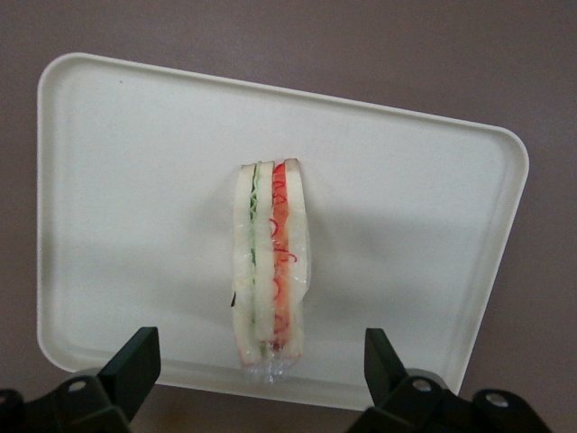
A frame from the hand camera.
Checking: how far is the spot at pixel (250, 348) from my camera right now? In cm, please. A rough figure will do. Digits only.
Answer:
24
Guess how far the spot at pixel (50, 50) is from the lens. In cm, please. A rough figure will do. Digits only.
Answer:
26
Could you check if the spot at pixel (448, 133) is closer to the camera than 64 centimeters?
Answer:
yes
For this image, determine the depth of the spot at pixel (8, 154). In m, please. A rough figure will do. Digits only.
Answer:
0.28
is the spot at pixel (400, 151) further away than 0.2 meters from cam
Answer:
yes
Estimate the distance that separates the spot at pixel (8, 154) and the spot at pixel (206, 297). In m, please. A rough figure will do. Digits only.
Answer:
0.20
